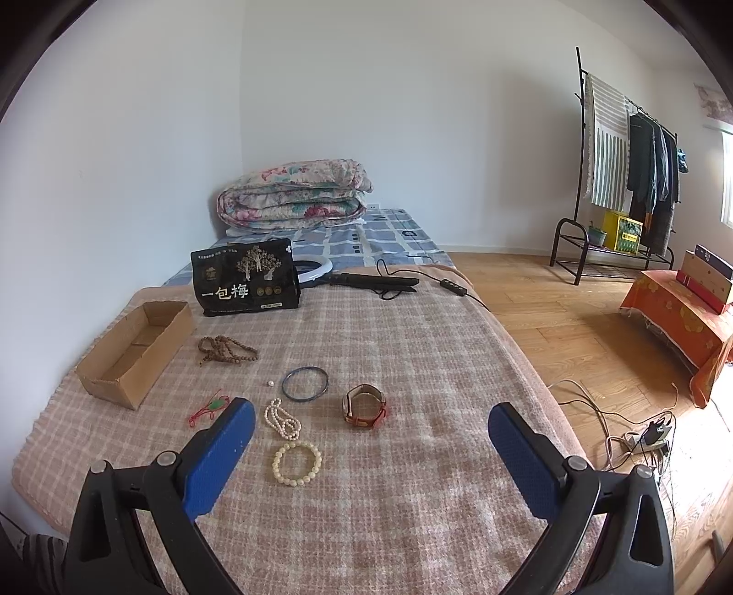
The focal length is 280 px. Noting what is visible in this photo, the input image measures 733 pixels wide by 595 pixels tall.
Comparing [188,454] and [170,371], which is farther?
[170,371]

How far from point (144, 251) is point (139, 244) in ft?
0.118

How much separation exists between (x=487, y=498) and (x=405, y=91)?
75.87 inches

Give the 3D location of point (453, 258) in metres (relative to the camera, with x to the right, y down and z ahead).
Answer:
(0.562, -0.400, 1.802)

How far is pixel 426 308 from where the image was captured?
577 mm

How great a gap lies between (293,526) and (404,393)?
0.749ft

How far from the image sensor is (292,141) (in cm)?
144.0

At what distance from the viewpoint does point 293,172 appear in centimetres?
113.4

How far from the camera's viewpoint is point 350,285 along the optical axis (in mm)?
673

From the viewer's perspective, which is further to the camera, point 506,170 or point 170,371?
point 506,170

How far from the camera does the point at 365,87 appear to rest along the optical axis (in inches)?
50.69

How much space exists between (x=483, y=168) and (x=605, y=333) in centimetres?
128.4

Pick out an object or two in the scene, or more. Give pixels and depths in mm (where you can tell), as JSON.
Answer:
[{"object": "red strap", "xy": [366, 405], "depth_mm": 364}, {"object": "empty cardboard box", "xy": [133, 353], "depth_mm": 438}, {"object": "dark bangle", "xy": [305, 384]}, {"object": "white pearl strand", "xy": [281, 419]}, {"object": "black snack bag", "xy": [246, 278], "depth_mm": 557}, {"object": "cream bead bracelet", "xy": [298, 462]}]

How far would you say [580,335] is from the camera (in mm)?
1016

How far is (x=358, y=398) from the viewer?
374mm

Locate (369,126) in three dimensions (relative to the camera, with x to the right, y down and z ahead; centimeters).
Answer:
(0.2, -117.4, 143.1)

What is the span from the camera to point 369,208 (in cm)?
170.1

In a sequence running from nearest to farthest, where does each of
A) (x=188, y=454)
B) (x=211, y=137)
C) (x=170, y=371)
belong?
(x=188, y=454) → (x=170, y=371) → (x=211, y=137)
